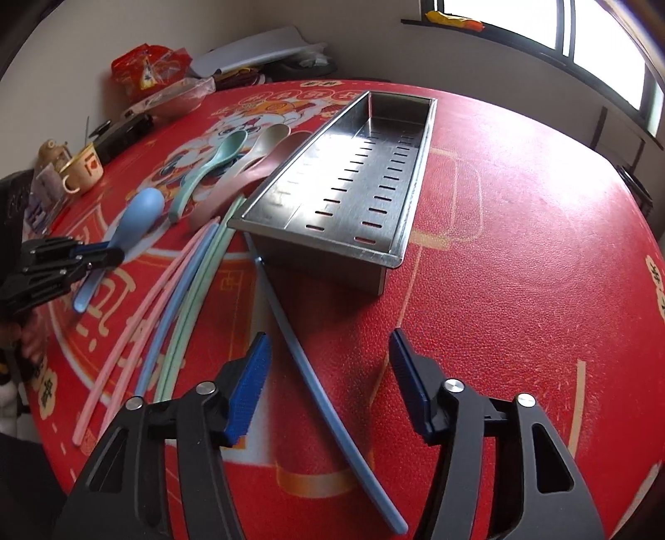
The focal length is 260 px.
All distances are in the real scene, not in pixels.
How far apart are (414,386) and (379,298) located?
7.0 cm

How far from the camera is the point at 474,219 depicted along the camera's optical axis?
175mm

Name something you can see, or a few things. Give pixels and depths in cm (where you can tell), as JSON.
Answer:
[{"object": "cup", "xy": [85, 168]}, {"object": "lone blue chopstick", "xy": [307, 374], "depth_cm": 11.9}, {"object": "steel slotted tray", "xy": [353, 178], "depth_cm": 21.2}]

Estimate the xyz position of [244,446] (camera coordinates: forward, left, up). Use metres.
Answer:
(0.103, 0.042, -0.085)

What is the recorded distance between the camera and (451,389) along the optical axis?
0.071 m

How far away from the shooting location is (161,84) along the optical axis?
0.521 meters

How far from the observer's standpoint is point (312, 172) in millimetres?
197

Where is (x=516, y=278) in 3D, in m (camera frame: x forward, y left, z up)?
(0.140, -0.128, -0.001)

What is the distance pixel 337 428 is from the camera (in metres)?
0.102

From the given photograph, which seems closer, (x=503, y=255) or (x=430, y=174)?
(x=503, y=255)

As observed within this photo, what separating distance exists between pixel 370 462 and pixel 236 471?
6.6 cm

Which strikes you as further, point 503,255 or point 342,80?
point 342,80

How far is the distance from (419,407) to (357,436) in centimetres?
4.7

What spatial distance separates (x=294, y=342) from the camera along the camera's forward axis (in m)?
0.130

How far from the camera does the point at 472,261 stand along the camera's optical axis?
0.500 feet

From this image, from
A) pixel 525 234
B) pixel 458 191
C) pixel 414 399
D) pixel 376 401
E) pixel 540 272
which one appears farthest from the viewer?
pixel 458 191

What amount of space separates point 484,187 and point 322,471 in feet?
0.817

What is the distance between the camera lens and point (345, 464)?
9.5 cm
